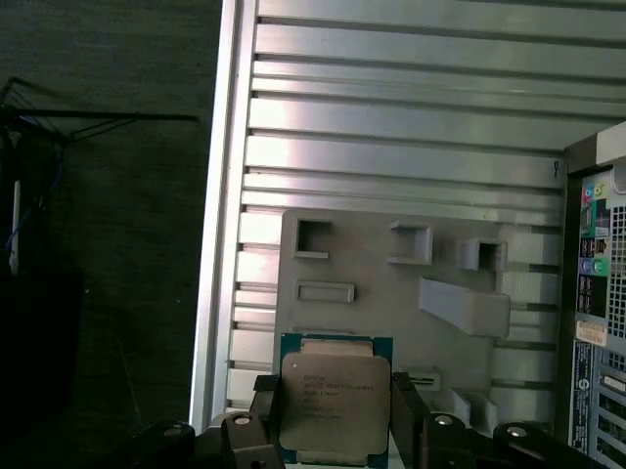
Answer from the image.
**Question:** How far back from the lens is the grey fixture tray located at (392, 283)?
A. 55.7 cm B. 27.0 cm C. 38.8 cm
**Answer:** C

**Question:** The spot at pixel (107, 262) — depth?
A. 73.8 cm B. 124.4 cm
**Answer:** B

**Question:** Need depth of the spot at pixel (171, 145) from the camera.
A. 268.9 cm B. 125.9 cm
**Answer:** B

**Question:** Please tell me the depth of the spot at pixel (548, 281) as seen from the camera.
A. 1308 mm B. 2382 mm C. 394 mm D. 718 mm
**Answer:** C

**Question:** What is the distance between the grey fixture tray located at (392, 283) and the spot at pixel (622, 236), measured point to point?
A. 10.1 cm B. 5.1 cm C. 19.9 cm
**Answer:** C

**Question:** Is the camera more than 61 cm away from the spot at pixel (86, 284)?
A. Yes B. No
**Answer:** A

